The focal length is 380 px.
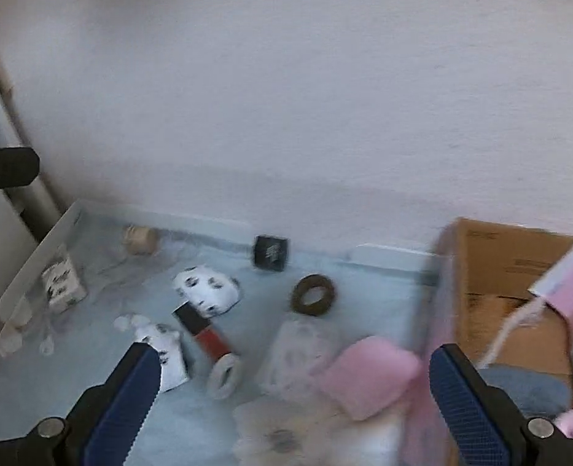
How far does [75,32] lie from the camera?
10.92 inches

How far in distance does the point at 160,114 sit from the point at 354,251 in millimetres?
228

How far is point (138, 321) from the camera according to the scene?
1.189ft

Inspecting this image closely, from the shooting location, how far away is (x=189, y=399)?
300 mm

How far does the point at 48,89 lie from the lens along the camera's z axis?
337 mm

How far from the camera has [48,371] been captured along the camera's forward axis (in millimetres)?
323

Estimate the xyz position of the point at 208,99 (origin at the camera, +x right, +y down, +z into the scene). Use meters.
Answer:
(-0.065, -0.111, 0.297)

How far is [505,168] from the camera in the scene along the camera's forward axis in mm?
252

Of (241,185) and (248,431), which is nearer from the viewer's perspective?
(248,431)

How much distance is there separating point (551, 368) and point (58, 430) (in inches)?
14.41

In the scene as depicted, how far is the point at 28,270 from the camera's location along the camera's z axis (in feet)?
1.268

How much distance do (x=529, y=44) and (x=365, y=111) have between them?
130mm

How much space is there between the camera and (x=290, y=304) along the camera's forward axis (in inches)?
14.25

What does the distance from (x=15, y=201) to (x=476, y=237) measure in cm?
58.0

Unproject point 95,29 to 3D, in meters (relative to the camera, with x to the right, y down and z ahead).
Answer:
(-0.171, -0.182, 0.271)

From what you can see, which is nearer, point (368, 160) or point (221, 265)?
point (368, 160)
